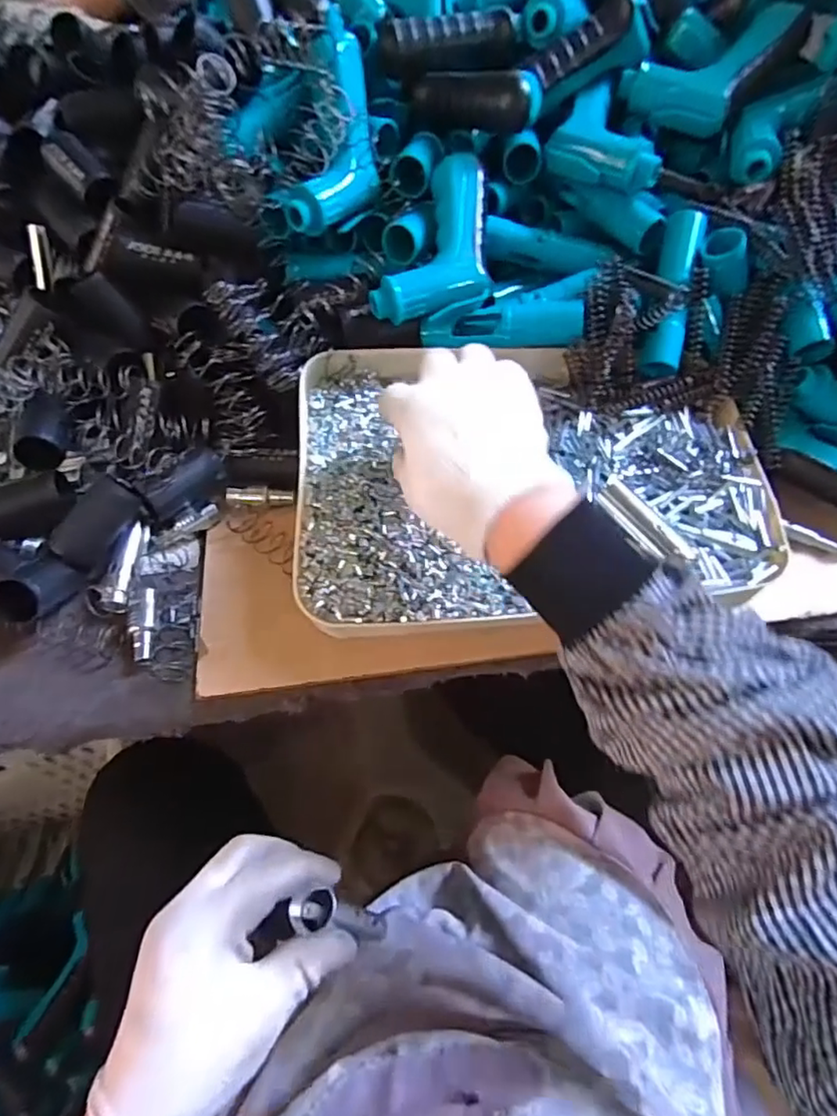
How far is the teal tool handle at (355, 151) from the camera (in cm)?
43.8
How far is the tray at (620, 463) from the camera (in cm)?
42.7
